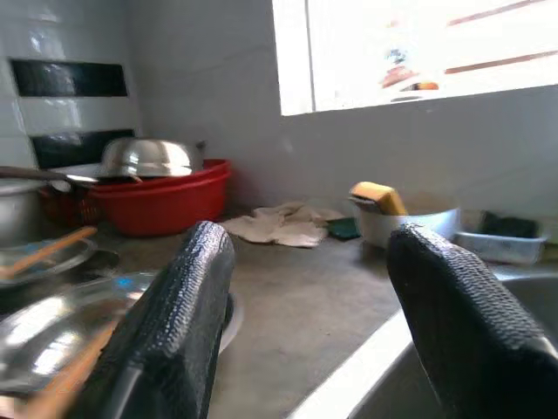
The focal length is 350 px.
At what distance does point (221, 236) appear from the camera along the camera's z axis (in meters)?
0.094

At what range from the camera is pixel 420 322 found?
0.082 m

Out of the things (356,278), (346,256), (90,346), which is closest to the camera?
(90,346)

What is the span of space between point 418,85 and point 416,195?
14.16 inches

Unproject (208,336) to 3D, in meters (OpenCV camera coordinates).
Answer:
(-0.015, 0.027, 0.072)

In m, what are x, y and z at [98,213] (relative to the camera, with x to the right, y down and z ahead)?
(-0.436, 0.022, 0.832)

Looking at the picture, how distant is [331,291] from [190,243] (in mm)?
316

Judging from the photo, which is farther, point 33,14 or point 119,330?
point 33,14

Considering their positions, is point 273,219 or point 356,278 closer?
point 356,278

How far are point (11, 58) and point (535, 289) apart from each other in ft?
3.814

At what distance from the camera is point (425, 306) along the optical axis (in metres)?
0.079

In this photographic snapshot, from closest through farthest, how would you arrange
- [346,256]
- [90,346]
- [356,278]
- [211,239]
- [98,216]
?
[211,239] → [90,346] → [356,278] → [346,256] → [98,216]

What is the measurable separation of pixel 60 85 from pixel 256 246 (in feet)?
2.604

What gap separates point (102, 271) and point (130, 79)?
2.700 feet

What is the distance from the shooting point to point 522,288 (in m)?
0.366

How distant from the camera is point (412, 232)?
90 millimetres

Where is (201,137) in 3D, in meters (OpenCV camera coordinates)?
(-0.204, -0.172, 0.904)

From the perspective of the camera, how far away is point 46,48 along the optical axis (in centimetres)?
92.2

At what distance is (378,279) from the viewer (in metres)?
0.394

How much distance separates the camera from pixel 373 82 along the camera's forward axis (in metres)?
0.814

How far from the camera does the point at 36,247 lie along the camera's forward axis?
0.484 meters

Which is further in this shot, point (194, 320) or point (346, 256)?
point (346, 256)

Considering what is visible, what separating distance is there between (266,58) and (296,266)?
1.516ft
